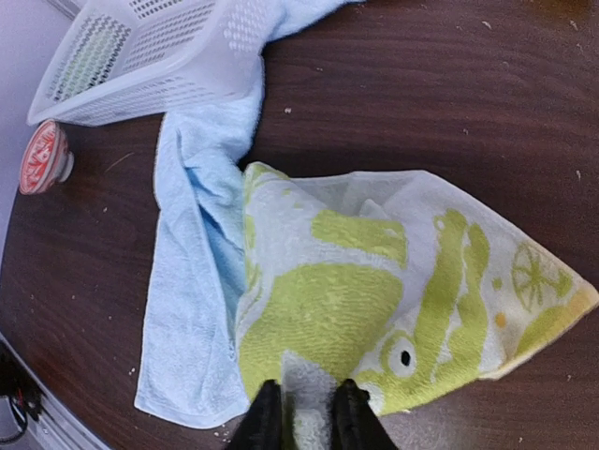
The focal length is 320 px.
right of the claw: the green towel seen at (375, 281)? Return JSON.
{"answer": true}

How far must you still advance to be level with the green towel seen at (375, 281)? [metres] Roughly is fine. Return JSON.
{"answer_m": 0.03}

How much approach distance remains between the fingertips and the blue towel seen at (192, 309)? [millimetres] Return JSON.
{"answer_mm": 150}

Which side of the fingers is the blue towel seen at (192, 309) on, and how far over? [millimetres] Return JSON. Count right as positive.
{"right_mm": -103}

